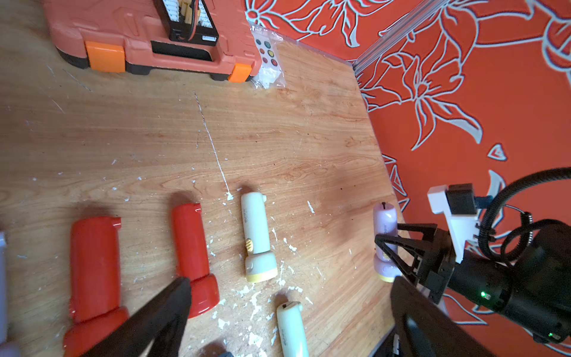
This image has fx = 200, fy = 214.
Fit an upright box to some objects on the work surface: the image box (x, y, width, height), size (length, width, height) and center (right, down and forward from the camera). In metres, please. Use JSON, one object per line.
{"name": "white flashlight", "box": [241, 192, 36, 91], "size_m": [0.118, 0.036, 0.045], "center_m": [-0.049, 0.080, 0.309]}

